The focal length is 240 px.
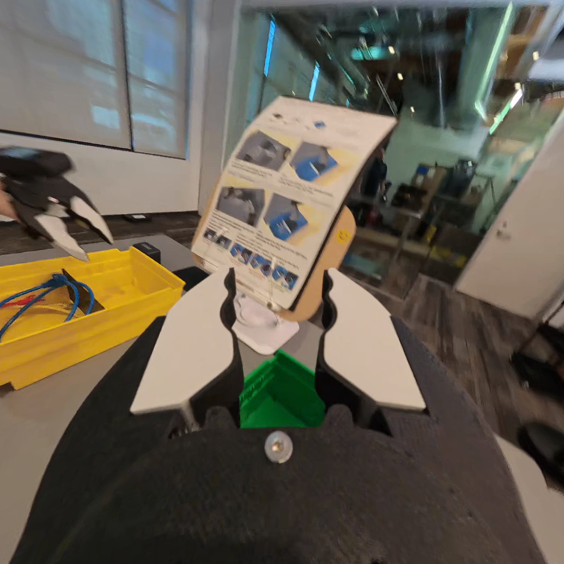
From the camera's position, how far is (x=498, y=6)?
2306 millimetres

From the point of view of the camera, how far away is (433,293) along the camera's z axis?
3133 mm

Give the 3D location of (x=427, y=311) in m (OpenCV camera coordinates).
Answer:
(1.599, 0.325, 2.605)

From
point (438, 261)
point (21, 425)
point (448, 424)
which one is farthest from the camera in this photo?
point (438, 261)

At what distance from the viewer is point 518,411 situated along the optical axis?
1.581 metres

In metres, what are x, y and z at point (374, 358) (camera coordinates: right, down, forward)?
(0.029, 0.024, 0.075)

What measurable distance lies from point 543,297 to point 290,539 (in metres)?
4.413

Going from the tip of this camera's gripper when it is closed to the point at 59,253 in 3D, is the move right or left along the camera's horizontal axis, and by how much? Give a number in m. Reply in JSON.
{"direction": "left", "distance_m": 0.630}

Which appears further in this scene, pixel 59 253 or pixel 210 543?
pixel 59 253

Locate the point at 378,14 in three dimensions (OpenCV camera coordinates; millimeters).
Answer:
(1075, -2974, 2628)

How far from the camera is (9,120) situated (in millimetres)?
1933

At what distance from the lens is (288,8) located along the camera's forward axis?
242.1cm

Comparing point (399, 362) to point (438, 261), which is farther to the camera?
point (438, 261)

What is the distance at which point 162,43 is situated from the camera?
8.364 feet

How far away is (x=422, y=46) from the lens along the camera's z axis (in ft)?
10.365

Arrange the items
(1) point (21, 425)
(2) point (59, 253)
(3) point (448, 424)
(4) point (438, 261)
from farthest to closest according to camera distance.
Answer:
(4) point (438, 261), (2) point (59, 253), (1) point (21, 425), (3) point (448, 424)

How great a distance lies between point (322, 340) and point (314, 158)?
1.495ft

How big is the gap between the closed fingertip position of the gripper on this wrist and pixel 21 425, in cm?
43.5

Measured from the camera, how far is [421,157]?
456.2cm

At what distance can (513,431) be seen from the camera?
1426 millimetres

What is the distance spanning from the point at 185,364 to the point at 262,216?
441mm

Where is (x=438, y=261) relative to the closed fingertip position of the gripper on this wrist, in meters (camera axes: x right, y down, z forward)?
(2.332, -0.293, 3.381)

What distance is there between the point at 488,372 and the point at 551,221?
2.231 metres

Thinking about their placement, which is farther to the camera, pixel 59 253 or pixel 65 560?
pixel 59 253

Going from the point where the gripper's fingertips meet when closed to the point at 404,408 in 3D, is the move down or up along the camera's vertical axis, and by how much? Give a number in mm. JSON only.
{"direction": "down", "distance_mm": 40}

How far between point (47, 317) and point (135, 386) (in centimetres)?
58.6

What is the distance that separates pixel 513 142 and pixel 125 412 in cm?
425.5
